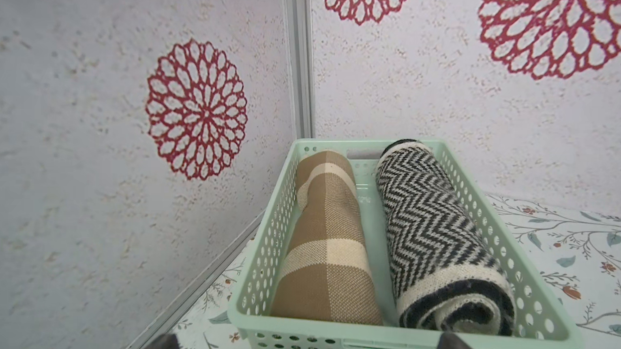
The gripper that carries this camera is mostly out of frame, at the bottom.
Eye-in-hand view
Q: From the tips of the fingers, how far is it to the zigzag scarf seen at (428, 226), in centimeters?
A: about 21.0 centimeters
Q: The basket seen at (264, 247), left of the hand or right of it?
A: left
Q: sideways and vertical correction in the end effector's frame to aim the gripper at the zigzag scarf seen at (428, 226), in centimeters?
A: right 11.2 centimeters and down 6.2 centimeters
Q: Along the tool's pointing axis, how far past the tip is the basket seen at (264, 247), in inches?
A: about 6.7 inches
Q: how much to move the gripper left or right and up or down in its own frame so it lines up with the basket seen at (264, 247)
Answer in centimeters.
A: left 5.4 centimeters and down 8.9 centimeters
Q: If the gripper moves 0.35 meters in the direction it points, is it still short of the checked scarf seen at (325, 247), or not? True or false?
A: false
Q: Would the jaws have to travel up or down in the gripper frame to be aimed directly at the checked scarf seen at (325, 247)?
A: down
